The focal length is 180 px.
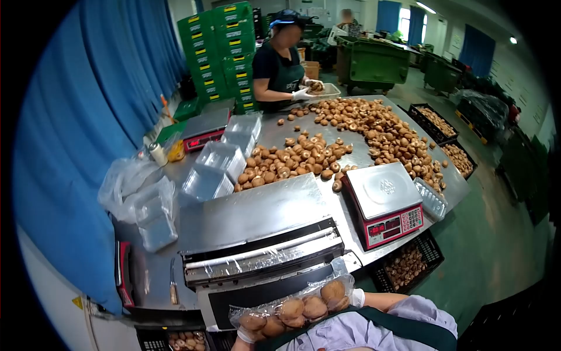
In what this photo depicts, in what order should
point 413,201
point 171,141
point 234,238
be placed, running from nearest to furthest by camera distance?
point 234,238, point 413,201, point 171,141

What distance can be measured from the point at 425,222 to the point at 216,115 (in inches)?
49.86

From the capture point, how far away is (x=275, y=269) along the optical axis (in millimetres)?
445

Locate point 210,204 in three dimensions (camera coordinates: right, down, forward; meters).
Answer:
(-0.251, 0.083, 0.554)

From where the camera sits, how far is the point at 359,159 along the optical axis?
0.854 m

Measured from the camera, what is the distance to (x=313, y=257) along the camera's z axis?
47.4 centimetres

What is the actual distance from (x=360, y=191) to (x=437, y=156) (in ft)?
2.380

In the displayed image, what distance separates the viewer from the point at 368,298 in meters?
0.315

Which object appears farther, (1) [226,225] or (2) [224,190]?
(2) [224,190]

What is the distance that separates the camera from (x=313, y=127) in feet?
3.364

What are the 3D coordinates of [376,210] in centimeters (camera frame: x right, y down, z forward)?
(32.1, 11.1, 58.4)

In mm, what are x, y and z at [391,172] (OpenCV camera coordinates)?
(438, -32, 662)

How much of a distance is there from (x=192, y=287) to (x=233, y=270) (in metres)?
0.176

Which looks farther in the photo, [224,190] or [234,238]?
[224,190]

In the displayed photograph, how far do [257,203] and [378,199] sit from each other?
1.432ft

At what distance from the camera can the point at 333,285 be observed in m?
0.272

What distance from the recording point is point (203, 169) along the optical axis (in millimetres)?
673

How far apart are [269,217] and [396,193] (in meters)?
0.489

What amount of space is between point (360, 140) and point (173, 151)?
1.072 meters

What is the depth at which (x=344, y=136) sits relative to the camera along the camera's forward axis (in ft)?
3.110

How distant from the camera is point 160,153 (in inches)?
33.56

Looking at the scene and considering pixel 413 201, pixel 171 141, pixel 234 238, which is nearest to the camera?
pixel 234 238
